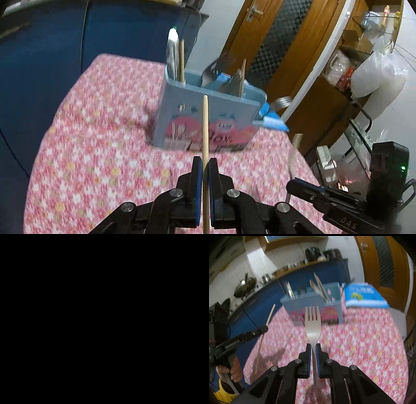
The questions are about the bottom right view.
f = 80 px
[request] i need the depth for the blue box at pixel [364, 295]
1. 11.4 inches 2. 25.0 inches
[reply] 1
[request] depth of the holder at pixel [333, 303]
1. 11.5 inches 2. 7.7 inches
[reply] 2
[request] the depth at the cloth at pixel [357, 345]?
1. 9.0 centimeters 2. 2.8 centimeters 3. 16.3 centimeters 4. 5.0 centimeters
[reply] 3
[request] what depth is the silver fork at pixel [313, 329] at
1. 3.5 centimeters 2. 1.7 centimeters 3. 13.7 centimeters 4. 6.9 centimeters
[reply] 3
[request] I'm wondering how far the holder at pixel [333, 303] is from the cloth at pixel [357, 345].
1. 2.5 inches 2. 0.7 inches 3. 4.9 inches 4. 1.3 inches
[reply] 3
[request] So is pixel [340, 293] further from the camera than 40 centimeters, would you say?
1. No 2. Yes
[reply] 1
